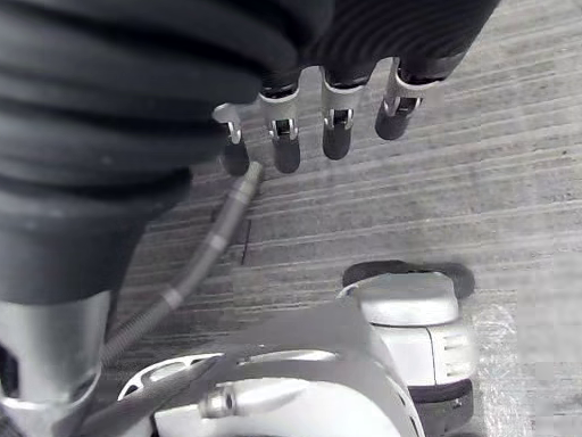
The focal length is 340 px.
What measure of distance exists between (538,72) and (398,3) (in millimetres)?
612

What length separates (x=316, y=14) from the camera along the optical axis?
6.5cm

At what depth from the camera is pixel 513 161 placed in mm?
563

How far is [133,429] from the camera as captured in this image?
12.5cm

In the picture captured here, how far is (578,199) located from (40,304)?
2.221 feet

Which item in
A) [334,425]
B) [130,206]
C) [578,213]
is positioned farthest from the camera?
[578,213]

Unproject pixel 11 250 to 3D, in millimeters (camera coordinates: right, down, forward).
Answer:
(-48, 6, 55)

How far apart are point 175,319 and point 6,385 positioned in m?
0.635

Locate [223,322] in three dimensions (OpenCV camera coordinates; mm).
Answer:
(-127, 195, 638)

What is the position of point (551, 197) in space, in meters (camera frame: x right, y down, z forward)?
(0.385, -0.032, 0.555)

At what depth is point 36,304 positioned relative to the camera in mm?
62

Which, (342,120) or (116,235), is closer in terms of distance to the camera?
(116,235)

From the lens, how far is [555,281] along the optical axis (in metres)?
0.554

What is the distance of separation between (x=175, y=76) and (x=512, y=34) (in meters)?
0.678

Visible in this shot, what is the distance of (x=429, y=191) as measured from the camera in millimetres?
581

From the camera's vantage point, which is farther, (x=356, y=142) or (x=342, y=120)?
(x=356, y=142)

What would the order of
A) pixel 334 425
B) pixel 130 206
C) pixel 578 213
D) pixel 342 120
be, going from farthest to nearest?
1. pixel 578 213
2. pixel 342 120
3. pixel 334 425
4. pixel 130 206

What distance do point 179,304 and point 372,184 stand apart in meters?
0.397

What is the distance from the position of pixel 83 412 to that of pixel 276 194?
551 millimetres

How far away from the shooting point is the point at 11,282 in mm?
59

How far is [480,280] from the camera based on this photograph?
56.9 cm

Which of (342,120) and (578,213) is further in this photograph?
(578,213)

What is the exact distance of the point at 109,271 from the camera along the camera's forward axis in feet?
0.212
